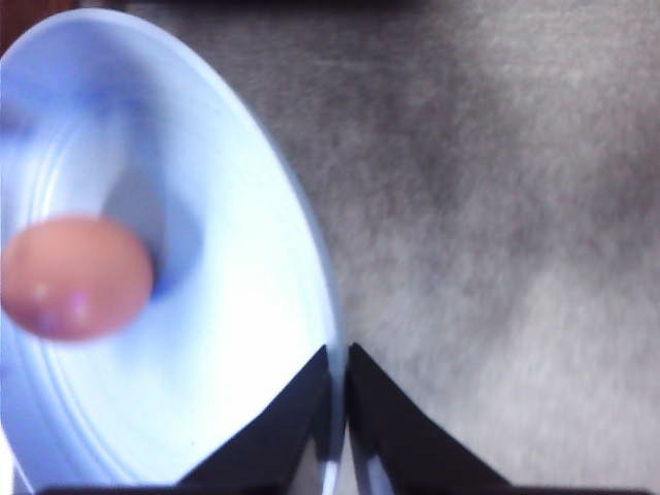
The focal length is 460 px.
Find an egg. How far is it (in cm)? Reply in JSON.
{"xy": [76, 273], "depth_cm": 15.1}
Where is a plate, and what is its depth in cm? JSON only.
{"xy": [125, 129], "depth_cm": 16.3}
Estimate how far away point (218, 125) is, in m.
0.138
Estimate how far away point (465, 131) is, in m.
0.159
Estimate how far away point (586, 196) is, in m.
0.141
